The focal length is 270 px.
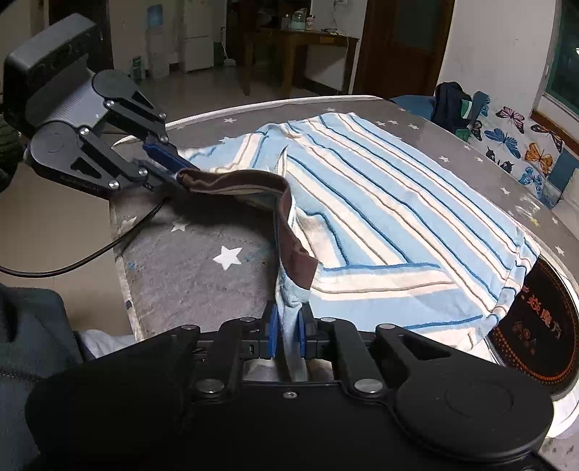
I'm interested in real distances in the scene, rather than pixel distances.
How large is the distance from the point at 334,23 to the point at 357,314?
2.845 meters

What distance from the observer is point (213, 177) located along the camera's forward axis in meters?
0.231

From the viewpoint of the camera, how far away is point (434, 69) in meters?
1.519

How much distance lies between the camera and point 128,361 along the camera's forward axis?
60 millimetres

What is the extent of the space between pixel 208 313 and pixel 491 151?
1.672 metres

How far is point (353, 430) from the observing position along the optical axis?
0.147ft

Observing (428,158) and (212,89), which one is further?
(212,89)

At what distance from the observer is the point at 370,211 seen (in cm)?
28.6

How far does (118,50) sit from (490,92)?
4576 millimetres

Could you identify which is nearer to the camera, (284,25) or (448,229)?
(448,229)

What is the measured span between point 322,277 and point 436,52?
218.2cm

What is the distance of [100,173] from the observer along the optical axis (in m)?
0.178

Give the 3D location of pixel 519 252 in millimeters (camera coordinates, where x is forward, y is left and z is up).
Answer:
(274, -310, -8)

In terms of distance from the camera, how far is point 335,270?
8.76 inches

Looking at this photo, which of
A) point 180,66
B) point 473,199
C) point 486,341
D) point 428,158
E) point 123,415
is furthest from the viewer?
point 180,66

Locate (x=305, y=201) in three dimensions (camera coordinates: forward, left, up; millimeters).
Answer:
(285, -14, 48)

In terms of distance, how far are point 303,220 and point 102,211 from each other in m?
1.391

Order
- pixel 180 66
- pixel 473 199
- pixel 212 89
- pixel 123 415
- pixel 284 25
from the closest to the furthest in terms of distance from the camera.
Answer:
1. pixel 123 415
2. pixel 473 199
3. pixel 284 25
4. pixel 212 89
5. pixel 180 66

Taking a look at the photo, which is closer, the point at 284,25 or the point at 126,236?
the point at 126,236

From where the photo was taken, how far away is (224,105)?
7.234 ft

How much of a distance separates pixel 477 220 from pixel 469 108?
49.32 inches

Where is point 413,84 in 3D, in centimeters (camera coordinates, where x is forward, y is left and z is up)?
(189.0, -106.0, 140.9)

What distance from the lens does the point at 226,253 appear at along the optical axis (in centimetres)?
23.7
